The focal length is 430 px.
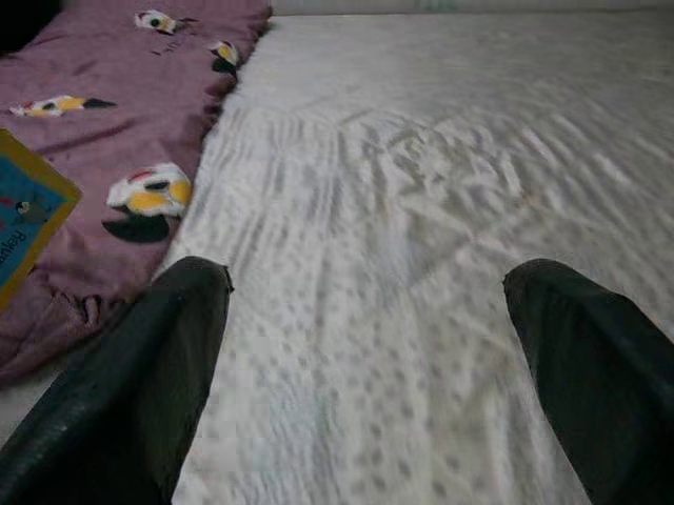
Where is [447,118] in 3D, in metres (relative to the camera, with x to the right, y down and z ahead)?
(0.161, -0.192, 0.635)

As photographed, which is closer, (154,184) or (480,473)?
(480,473)

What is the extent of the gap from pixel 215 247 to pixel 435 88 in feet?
1.684

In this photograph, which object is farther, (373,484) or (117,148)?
(117,148)

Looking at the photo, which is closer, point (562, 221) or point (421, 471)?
point (421, 471)

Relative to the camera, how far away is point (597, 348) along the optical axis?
0.229 ft

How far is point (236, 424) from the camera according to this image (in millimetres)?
268

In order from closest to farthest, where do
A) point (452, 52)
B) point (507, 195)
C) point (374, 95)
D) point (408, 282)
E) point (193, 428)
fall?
point (193, 428) → point (408, 282) → point (507, 195) → point (374, 95) → point (452, 52)

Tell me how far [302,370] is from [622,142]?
0.528m

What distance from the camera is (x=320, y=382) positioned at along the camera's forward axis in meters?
0.290

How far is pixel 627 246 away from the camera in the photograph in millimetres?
395

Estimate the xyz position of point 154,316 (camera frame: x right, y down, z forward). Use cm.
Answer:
(-2.9, 1.1, 6.8)

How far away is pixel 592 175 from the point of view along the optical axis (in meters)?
0.500

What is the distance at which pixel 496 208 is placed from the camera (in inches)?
17.64

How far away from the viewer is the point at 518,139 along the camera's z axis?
57.6 cm

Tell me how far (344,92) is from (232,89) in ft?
0.651

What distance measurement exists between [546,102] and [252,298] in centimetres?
58.6

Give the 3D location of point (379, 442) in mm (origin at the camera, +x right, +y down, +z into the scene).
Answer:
(25, 116, 256)

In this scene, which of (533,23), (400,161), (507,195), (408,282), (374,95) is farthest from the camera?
(533,23)

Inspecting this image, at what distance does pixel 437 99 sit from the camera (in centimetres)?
69.7

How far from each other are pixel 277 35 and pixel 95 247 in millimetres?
870

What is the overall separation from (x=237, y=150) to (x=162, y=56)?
402mm

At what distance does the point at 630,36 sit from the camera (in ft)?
3.242
